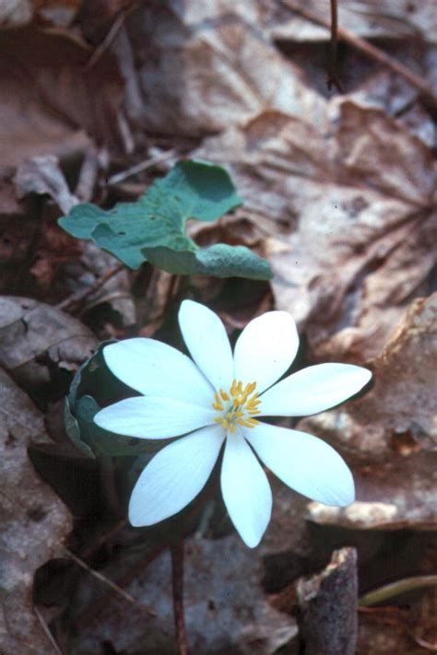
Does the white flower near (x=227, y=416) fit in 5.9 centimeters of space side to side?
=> yep
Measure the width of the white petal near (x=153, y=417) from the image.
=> approx. 0.6 centimeters
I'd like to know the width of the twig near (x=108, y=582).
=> approx. 0.1 centimeters
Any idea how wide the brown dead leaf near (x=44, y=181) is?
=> approx. 1.1 centimeters
